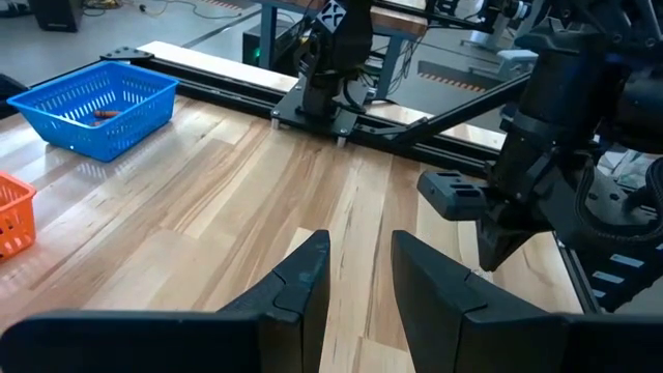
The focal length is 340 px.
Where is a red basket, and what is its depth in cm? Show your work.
Position in the image: (17, 192)
Edges: (18, 180), (18, 252)
Size in pixels = 252 − 180 = 72 px
Actual size ≈ 6.4 cm
Depth = focal length × actual size / size in pixels = 340 × 6.4 / 72 = 30.2 cm
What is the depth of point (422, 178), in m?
0.288
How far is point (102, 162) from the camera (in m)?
0.399
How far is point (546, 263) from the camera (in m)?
0.396
